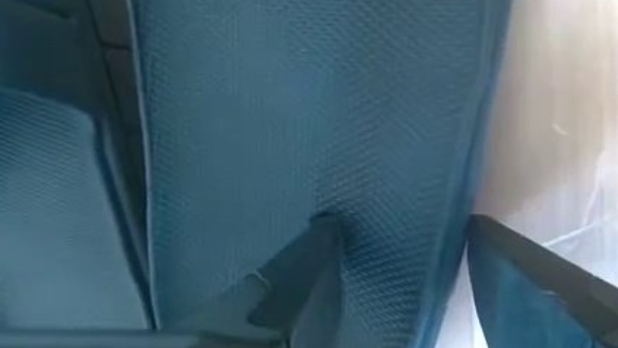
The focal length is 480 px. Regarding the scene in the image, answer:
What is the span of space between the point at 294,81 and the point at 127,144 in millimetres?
55

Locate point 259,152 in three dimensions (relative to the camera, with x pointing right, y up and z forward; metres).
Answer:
(-0.012, 0.005, 0.116)

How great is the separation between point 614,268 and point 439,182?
4.3cm

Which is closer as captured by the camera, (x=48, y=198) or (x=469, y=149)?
(x=469, y=149)

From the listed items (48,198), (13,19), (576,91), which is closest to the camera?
(576,91)

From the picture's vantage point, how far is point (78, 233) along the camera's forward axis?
14.3 cm

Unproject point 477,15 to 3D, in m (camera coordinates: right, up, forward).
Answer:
(0.034, 0.032, 0.092)

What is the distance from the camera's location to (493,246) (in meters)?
0.084

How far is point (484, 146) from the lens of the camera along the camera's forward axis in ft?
0.326

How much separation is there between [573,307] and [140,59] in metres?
0.113

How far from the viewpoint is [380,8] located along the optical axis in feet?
0.323

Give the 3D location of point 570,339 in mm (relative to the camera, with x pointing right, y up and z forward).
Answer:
(34, -21, 57)

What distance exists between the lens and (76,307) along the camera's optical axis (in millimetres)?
149

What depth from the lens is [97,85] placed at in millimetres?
131

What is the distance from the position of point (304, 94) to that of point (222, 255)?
0.047 metres

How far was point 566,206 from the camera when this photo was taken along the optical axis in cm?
10.0

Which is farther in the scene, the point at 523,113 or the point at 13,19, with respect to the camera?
the point at 13,19

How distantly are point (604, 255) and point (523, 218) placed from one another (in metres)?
0.019

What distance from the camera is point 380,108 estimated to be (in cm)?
10.2

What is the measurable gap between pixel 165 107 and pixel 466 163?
0.250 ft

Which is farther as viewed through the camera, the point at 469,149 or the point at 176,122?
the point at 176,122

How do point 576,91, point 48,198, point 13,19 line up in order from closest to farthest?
point 576,91
point 13,19
point 48,198

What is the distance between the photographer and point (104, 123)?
0.132 m
